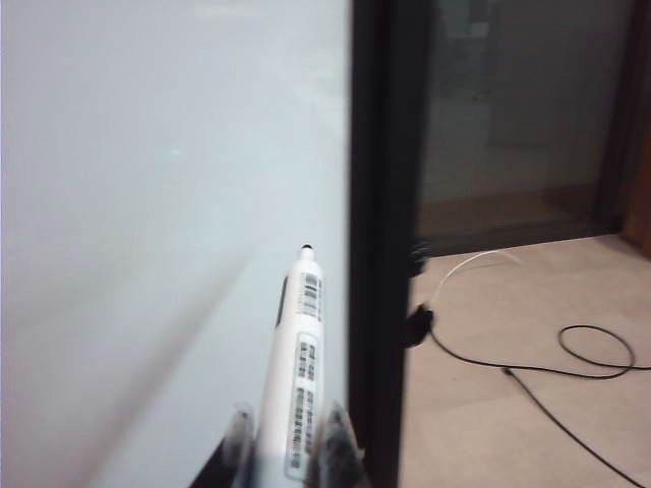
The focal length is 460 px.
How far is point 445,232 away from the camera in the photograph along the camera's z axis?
97.87 inches

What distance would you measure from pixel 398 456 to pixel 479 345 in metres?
1.549

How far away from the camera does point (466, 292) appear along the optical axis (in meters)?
2.125

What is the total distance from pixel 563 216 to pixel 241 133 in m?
2.900

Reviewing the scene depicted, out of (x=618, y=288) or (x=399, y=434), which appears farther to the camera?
(x=618, y=288)

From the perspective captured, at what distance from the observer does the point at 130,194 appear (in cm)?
23.2

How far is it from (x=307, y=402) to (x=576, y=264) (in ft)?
8.737

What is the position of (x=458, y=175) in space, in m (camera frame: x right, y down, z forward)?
(0.668, -0.354, 2.436)

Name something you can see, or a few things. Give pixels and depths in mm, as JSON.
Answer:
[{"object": "pen", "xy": [295, 355], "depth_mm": 112}]

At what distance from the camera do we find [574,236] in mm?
2774

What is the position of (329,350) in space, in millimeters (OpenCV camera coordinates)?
(-1, 69, 294)

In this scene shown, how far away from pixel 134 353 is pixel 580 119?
279.1cm

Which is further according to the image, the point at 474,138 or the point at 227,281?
the point at 474,138

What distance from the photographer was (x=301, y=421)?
0.094 meters

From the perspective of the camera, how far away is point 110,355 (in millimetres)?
267

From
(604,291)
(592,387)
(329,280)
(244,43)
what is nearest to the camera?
(244,43)

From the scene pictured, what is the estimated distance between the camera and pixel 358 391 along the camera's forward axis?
306 millimetres

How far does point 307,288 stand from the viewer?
0.467 feet
